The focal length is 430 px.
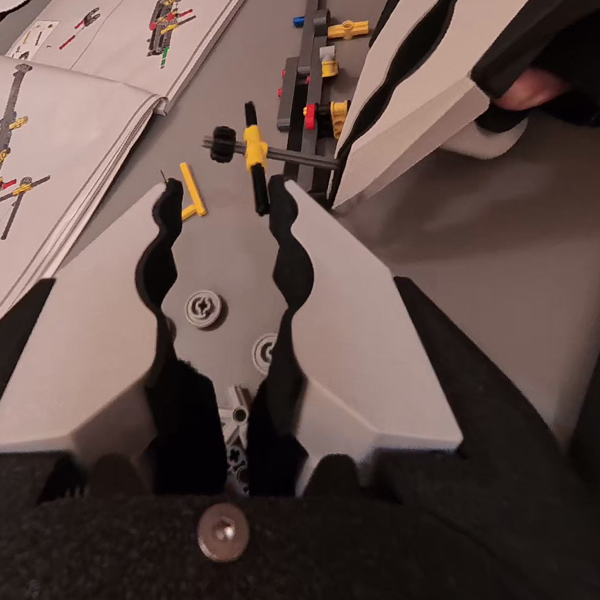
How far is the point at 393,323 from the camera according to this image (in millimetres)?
89

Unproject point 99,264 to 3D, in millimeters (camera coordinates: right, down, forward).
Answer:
(-46, -8, 92)

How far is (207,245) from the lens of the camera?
21.9 cm

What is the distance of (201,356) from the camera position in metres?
0.199

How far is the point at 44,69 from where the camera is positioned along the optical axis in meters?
0.261

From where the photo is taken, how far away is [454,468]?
0.069 metres

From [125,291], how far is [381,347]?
0.052m

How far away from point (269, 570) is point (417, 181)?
0.194 metres

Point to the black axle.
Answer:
(259, 194)

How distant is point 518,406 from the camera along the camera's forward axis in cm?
7.8

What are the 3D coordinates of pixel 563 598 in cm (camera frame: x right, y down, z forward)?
(2.8, 3.2, 5.9)

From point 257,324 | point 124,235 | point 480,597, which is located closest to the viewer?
point 480,597

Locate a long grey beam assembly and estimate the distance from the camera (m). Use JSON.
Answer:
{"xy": [314, 35], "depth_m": 0.251}

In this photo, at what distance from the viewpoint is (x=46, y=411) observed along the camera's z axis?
0.065 metres

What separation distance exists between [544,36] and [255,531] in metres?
0.142

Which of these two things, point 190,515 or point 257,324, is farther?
point 257,324

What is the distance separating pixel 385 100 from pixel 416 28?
1.07 inches

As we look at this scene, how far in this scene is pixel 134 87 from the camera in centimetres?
25.3
